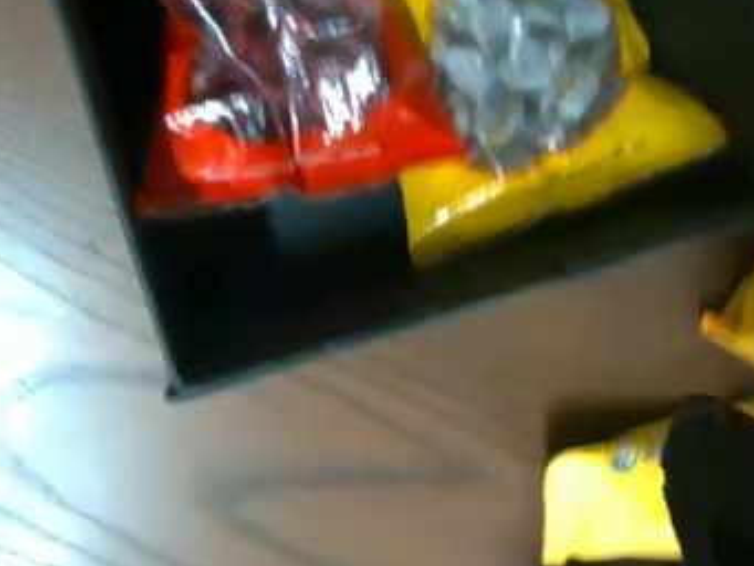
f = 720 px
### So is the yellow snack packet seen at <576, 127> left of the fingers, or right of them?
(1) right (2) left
(1)

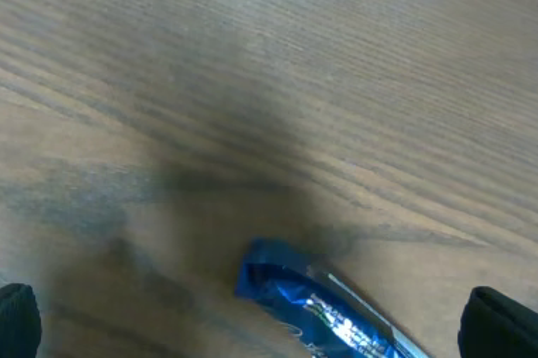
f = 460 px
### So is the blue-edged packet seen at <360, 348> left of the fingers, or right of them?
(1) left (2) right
(2)

